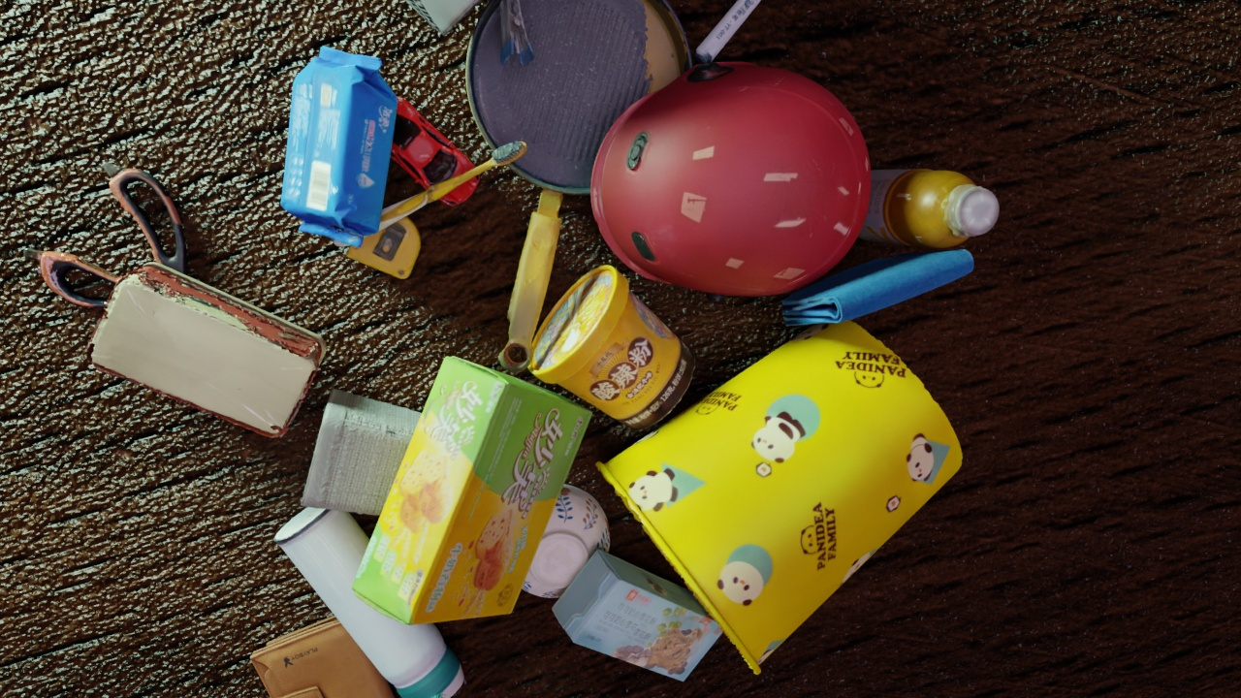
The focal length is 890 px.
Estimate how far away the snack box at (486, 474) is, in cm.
76.9
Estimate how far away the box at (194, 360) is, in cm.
74.8
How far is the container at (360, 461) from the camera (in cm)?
80.1
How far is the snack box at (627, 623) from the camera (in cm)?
86.3
